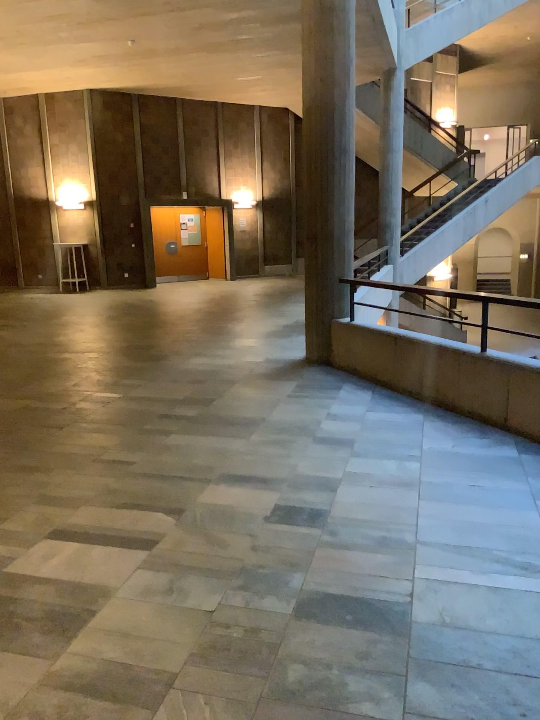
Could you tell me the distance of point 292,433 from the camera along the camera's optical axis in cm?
441

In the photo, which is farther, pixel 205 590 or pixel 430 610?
pixel 205 590

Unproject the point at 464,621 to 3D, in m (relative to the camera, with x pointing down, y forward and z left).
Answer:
(1.02, 2.26, -0.74)

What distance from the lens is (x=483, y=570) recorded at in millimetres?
2578

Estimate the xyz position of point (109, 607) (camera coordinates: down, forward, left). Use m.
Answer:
(1.03, 2.41, 0.64)

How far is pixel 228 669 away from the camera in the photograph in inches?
81.0

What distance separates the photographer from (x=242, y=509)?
128 inches

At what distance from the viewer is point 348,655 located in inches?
83.0

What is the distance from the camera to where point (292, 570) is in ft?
8.65

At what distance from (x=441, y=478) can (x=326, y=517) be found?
840 mm

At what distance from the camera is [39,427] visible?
462 centimetres

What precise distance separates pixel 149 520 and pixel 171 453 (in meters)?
0.96

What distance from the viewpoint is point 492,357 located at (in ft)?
14.4

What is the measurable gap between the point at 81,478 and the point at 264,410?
1.69 metres

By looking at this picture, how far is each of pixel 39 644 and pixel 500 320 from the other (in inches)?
148

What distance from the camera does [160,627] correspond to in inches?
89.9

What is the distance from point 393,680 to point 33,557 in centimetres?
172

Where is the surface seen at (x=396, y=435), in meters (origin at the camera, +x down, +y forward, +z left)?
(0.60, 4.26, -0.91)

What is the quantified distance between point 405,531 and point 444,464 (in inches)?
36.7
